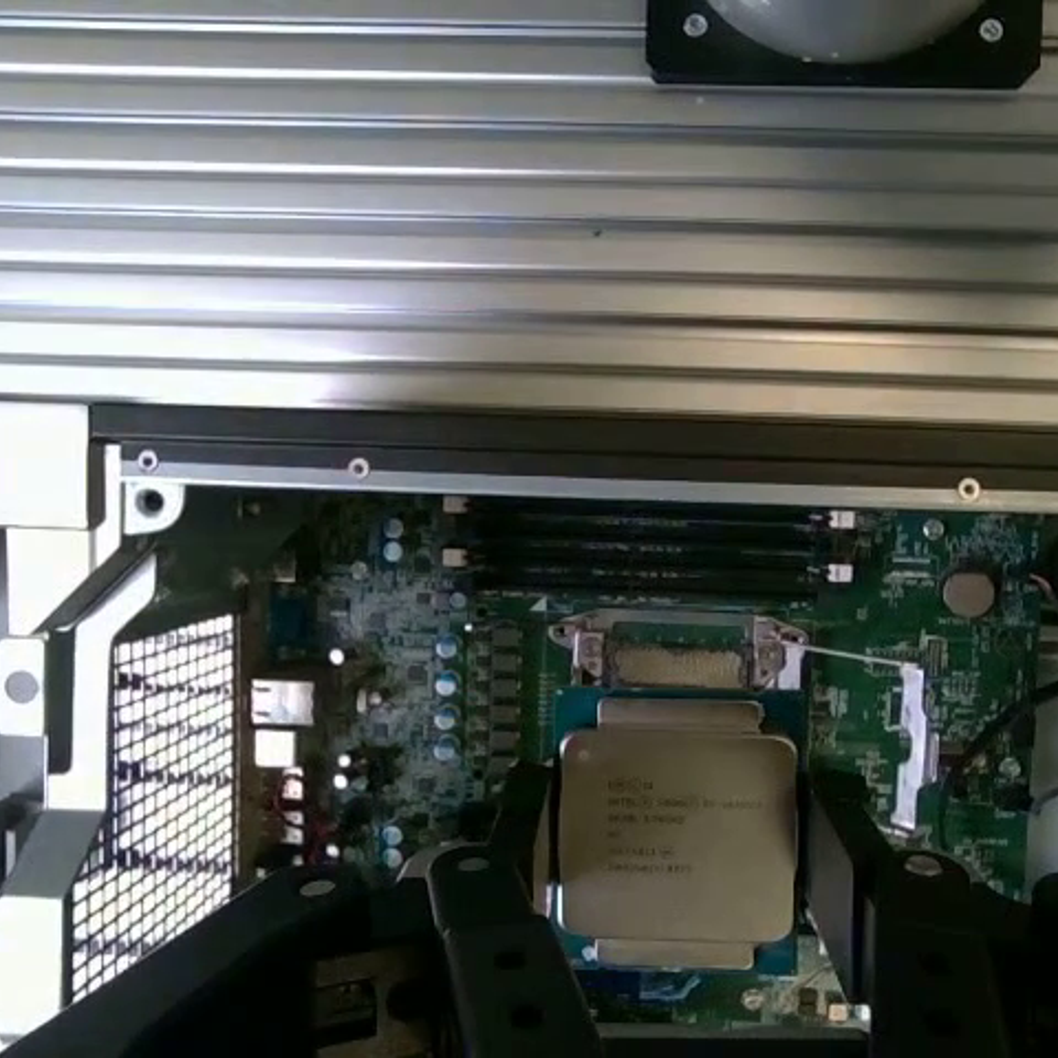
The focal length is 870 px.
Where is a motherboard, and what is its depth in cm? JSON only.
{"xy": [477, 633], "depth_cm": 35.2}
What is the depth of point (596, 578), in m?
0.347
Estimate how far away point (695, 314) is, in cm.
36.6
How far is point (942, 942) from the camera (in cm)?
8.5
